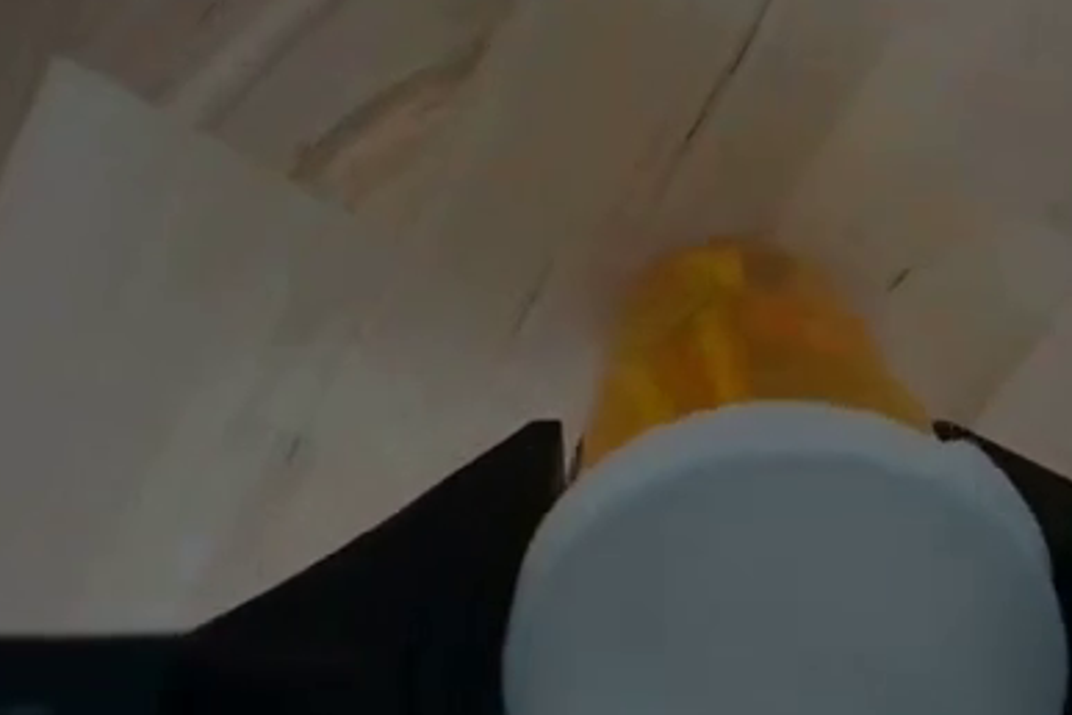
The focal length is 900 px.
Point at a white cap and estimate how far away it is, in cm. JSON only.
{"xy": [785, 644], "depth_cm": 7.0}
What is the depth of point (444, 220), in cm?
12.7
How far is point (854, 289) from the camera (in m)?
0.136
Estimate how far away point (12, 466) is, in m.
0.131
